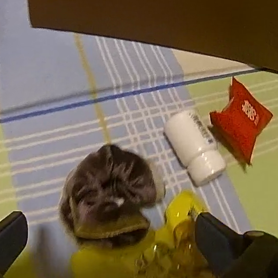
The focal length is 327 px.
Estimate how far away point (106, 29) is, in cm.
25.6
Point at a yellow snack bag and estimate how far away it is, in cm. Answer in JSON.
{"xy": [156, 267], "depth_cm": 17.9}
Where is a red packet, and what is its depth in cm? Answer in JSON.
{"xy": [242, 118], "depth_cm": 22.2}
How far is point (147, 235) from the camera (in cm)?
18.9
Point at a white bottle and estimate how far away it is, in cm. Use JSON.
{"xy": [194, 143], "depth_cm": 20.8}
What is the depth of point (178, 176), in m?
0.22
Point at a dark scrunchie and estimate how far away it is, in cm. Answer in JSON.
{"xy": [110, 195], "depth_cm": 17.4}
